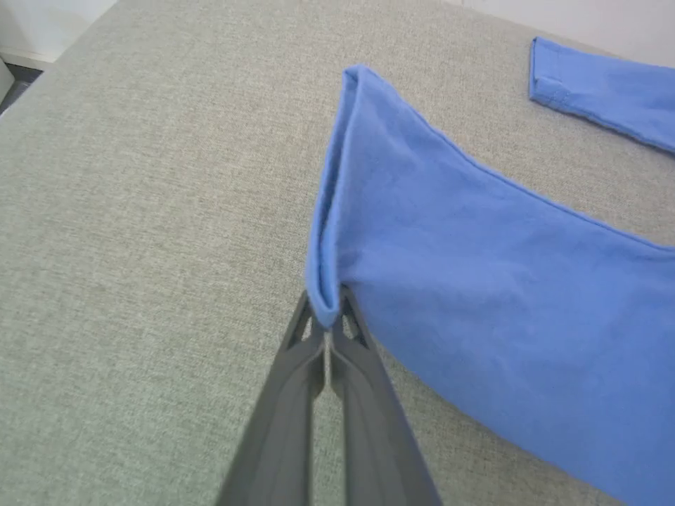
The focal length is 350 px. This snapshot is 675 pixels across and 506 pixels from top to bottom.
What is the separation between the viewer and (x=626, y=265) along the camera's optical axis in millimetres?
158

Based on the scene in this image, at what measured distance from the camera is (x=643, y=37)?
39.2 centimetres

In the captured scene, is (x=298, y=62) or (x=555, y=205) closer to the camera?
(x=555, y=205)

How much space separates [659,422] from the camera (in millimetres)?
131

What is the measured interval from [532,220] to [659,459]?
10.5cm

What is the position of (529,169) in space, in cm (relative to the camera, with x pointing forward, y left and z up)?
(18.8, -10.5, 4.6)

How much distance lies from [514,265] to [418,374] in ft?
0.213

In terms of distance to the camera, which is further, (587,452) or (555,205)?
(555,205)

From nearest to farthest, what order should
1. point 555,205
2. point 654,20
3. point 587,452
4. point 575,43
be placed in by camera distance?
point 587,452, point 555,205, point 575,43, point 654,20

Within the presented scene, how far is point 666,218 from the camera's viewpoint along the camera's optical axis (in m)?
0.180

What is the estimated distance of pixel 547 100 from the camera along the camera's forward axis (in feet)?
0.702

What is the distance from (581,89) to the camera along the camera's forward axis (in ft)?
0.721

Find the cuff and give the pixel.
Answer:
(329, 197)

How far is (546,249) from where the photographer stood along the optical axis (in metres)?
0.157

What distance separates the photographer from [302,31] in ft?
0.795

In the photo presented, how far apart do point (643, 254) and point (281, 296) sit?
0.553 ft

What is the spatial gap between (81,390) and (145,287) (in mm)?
44

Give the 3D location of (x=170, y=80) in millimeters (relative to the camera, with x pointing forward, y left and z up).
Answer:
(211, 104, 107)
